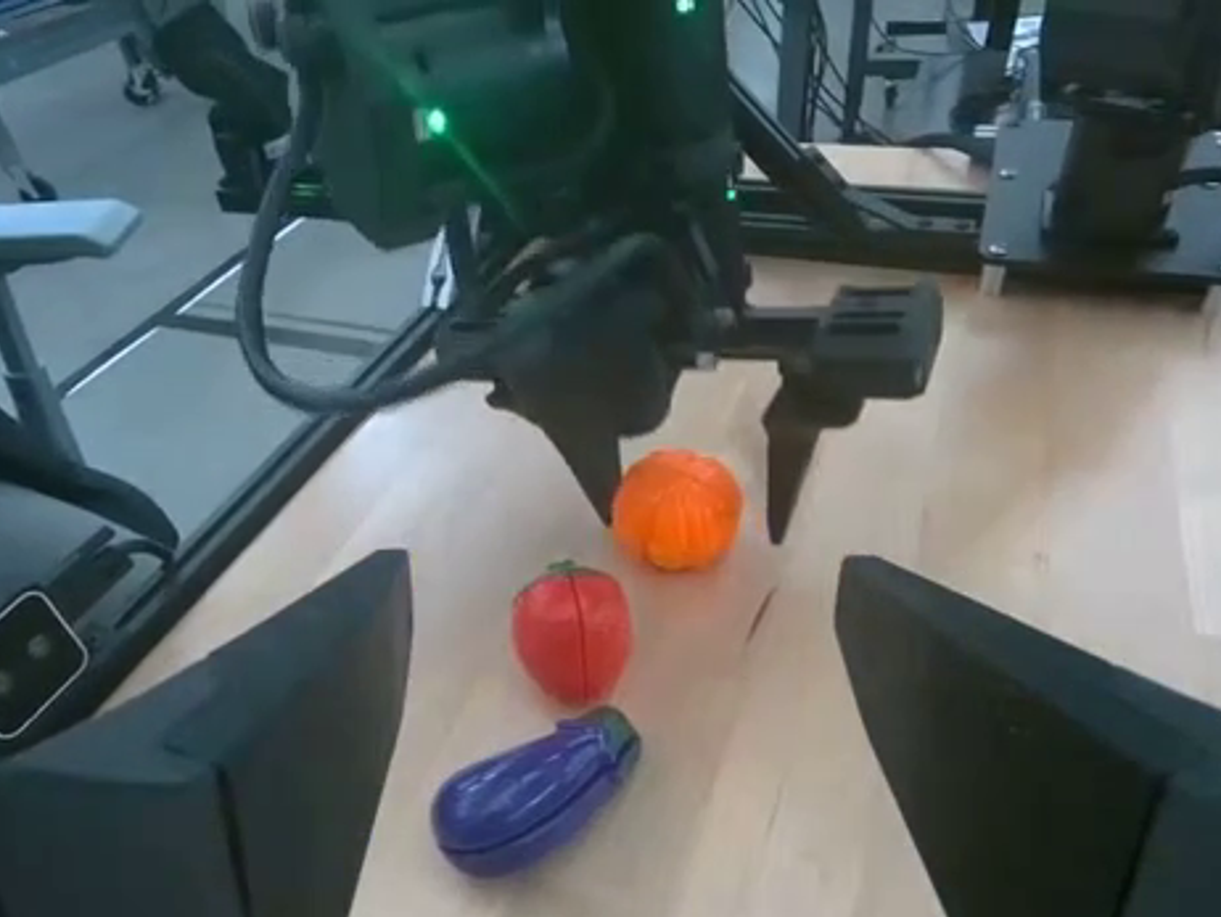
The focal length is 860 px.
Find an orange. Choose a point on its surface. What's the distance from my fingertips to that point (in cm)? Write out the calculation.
Where the fingertips would meet: pixel (625, 619), depth ≈ 10.9 cm
Orange: pixel (677, 508), depth ≈ 34.1 cm
Ahead = object depth − fingertip depth = 34.1 − 10.9 = 23.2 cm
Right of the fingertips ≈ 4.3 cm
Down from the fingertips ≈ -0.4 cm
Total distance = √(ahead² + right² + down²) = √(23.2² + 4.3² + (-0.4)²) = 23.6 cm
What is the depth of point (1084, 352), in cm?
43.5
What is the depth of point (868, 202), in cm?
51.9
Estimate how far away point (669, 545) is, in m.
0.34
